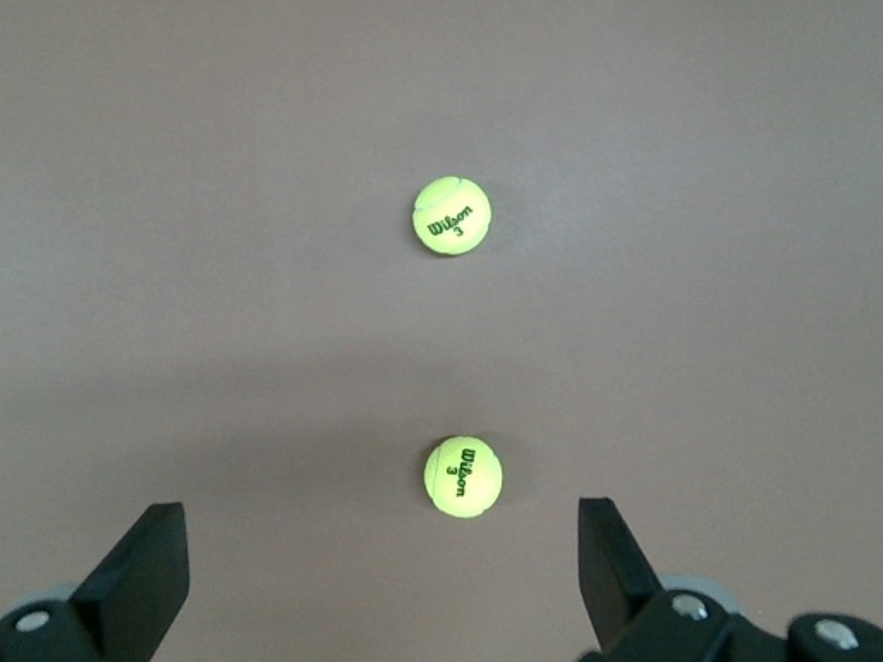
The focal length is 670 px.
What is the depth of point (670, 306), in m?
0.621
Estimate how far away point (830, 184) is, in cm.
61.9
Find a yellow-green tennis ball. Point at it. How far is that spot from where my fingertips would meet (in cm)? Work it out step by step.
Where the fingertips would meet: at (383, 511), depth ≈ 16.4 cm
Yellow-green tennis ball: at (462, 477), depth ≈ 56.2 cm
Ahead = object depth - fingertip depth = 56.2 - 16.4 = 39.8 cm
Right of the fingertips ≈ 4.1 cm
Down from the fingertips ≈ 11.6 cm
Distance = √(ahead² + right² + down²) = √(39.8² + 4.1² + 11.6²) = 41.7 cm
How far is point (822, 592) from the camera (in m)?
0.621
